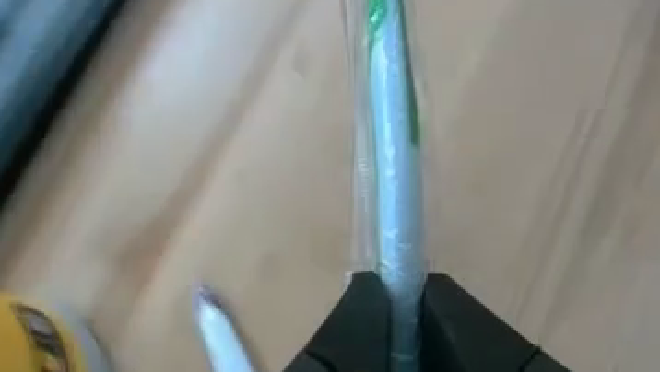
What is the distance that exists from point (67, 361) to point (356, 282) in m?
0.160

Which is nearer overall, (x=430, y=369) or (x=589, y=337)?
(x=430, y=369)

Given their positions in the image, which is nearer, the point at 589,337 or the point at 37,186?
the point at 589,337

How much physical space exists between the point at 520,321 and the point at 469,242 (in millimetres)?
35

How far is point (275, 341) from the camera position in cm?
23.8

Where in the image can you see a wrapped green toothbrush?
(377, 76)

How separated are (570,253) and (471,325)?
15.1 cm

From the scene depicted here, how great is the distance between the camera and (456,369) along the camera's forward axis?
0.071m

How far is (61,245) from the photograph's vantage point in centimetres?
28.8

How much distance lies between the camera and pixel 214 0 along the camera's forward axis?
1.030ft

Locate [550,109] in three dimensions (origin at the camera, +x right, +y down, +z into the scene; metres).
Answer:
(0.088, -0.030, 0.238)

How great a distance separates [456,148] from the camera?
0.802ft

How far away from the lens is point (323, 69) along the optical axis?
27.8 cm

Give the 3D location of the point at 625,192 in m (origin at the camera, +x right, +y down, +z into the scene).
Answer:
(0.109, 0.002, 0.217)

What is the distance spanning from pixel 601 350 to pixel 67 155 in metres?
0.261

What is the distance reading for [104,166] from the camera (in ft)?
0.976

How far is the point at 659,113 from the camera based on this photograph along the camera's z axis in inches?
8.81

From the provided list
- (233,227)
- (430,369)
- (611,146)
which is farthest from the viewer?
(233,227)
